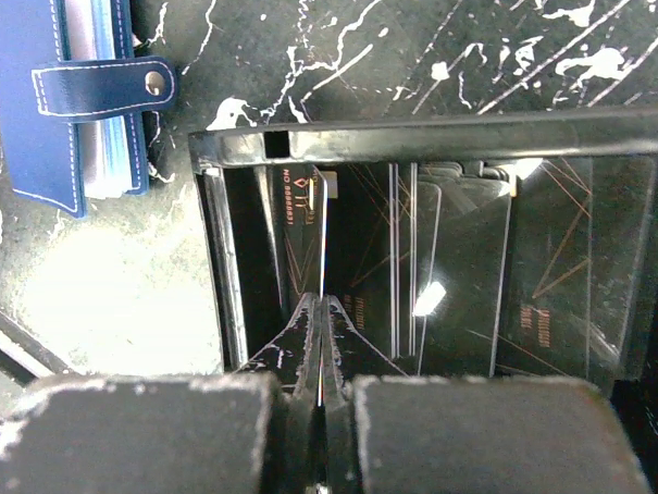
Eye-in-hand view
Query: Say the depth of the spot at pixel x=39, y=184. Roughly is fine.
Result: Around 0.20 meters.
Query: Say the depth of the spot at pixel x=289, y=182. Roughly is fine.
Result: Around 0.16 meters.
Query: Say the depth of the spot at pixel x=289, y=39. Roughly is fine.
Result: Around 0.17 meters.
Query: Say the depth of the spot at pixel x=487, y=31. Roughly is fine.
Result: Around 0.16 meters.
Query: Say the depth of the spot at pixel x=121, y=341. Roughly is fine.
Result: Around 0.25 meters.
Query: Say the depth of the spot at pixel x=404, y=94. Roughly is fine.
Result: Around 0.17 meters.
